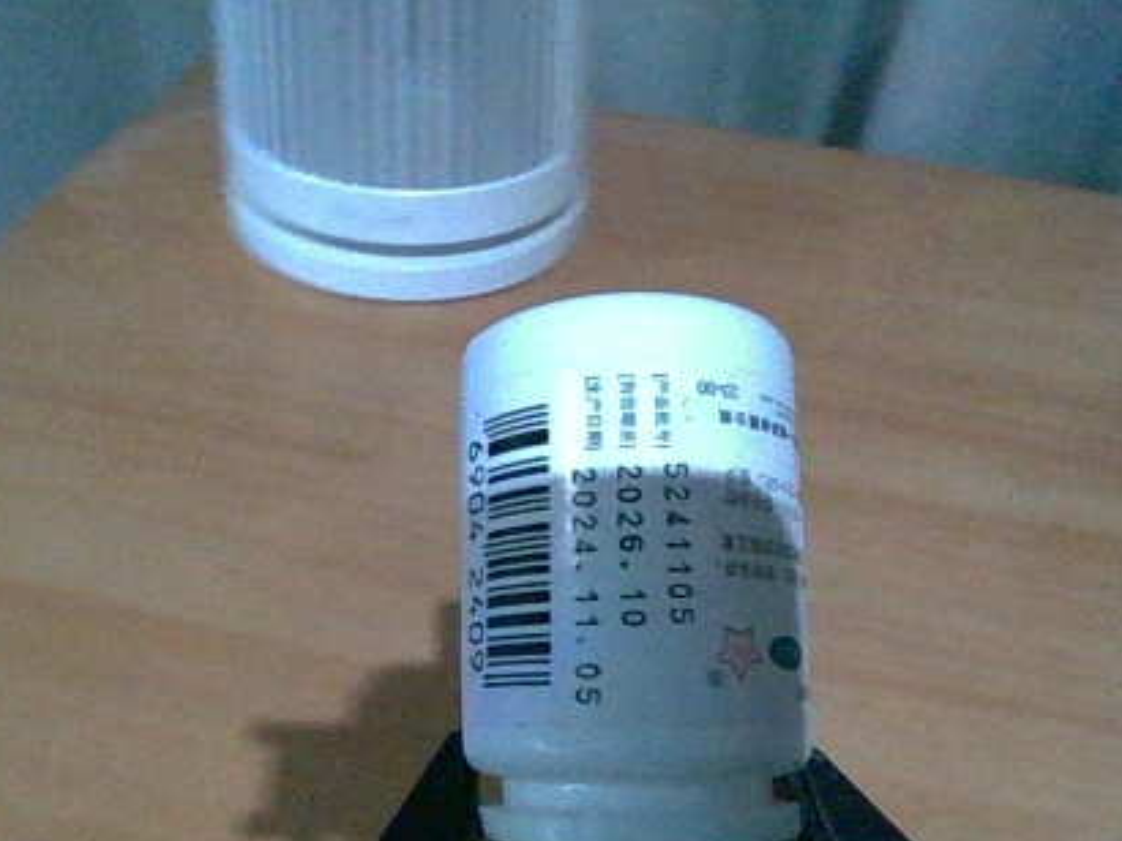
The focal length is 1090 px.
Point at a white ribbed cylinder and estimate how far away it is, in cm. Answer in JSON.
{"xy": [397, 1], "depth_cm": 29.3}
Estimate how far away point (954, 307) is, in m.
0.375
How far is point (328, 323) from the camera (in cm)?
33.8
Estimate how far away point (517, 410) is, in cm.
9.2
